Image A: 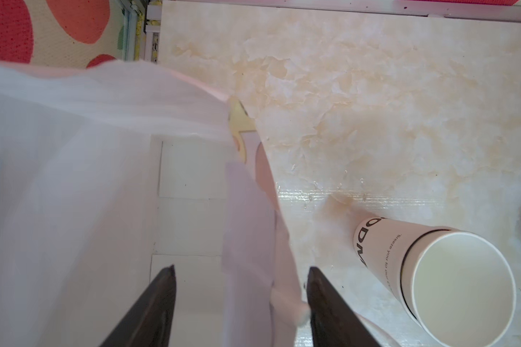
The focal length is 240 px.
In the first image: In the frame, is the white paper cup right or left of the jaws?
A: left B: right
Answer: B
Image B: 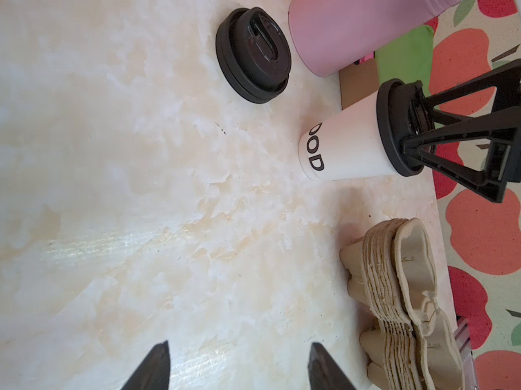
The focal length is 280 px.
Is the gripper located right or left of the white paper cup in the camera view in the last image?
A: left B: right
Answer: A
